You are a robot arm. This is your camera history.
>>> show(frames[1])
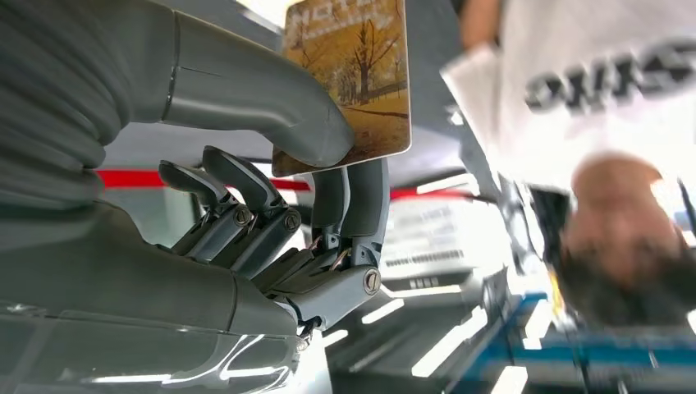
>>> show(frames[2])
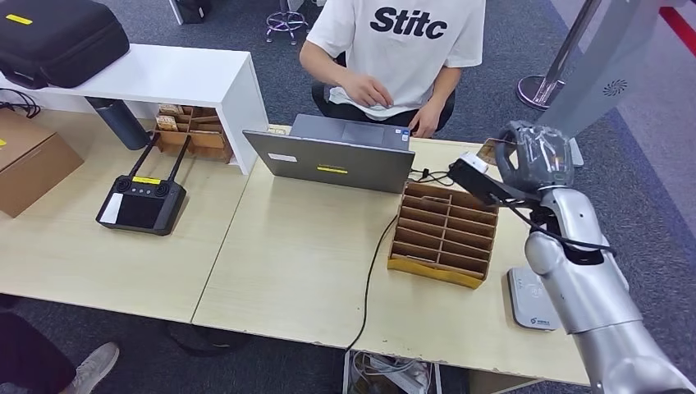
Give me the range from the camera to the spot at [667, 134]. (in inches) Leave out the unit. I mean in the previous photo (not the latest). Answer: 24.4
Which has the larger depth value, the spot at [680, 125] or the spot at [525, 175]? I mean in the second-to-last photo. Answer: spot at [525, 175]
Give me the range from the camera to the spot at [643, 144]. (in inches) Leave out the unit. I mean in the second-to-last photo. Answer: 25.3
